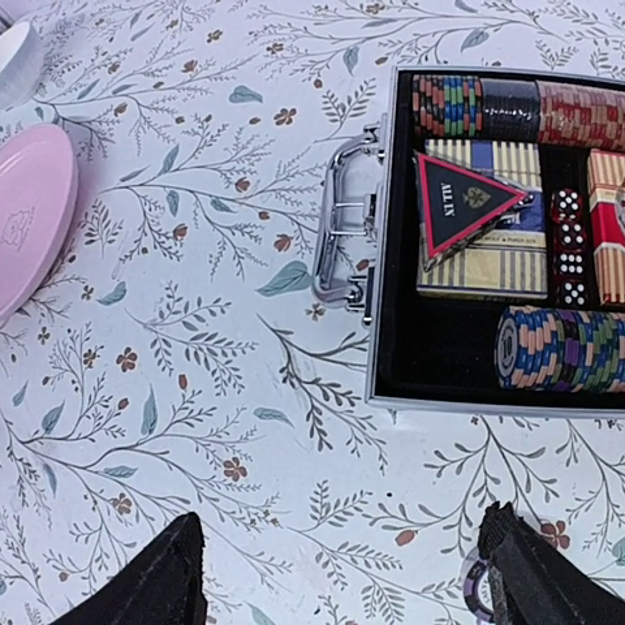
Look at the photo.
Q1. Suppose the image is mirrored so that its top and bottom trade places. Is the case @ column 432, row 344 then on the left or right side?
A1. Right.

Q2. Taking x to grow rightward, would the offset dx = x_centre - x_object for the pink plate @ column 11, row 227 be positive or negative?
A2. Positive.

Q3. After mirroring the image top-to-bottom, is the case @ column 432, row 344 on the right or left side?
A3. Right.

